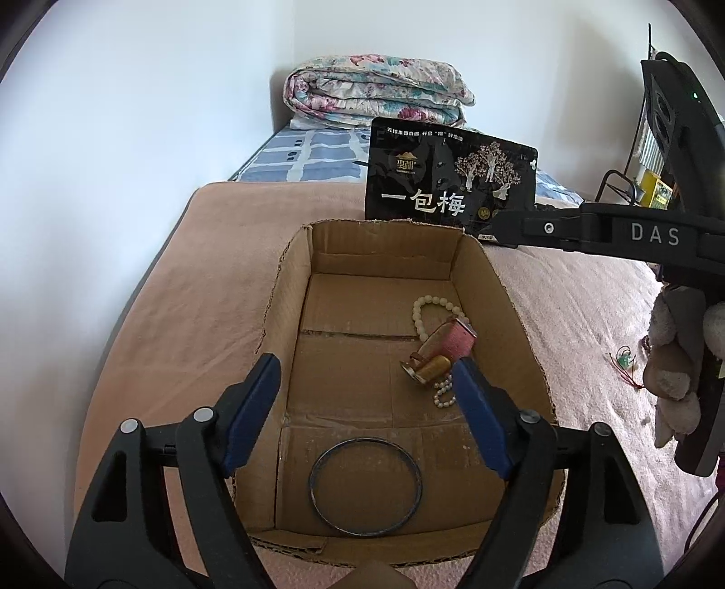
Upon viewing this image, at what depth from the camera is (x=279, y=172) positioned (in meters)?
0.554

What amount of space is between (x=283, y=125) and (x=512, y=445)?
4.109ft

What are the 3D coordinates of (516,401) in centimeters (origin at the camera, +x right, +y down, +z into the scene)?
(10.6, 8.1, 16.2)

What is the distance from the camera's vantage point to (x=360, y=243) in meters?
0.276

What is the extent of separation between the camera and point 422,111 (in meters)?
0.928

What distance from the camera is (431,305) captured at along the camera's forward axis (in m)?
0.268

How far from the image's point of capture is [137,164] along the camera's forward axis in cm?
24.2

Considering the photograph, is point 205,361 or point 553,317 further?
point 553,317

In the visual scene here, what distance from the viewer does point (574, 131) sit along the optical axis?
1323 millimetres

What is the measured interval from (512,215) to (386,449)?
0.541 feet

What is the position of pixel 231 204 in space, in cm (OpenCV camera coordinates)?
(-21.0, -12.9, 39.6)

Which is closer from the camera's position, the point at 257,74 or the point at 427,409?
the point at 427,409

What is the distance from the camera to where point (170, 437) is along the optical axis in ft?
0.201

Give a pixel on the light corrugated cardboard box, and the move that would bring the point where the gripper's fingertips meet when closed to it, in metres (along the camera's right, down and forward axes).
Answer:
(290, 317), offset (-0.058, -0.010, 0.085)

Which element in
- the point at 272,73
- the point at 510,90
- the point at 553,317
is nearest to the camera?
the point at 553,317

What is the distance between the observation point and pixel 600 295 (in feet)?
0.995

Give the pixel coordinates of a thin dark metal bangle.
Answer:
[364,486]

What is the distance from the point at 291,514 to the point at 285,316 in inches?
5.65

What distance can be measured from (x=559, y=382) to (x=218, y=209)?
0.496m
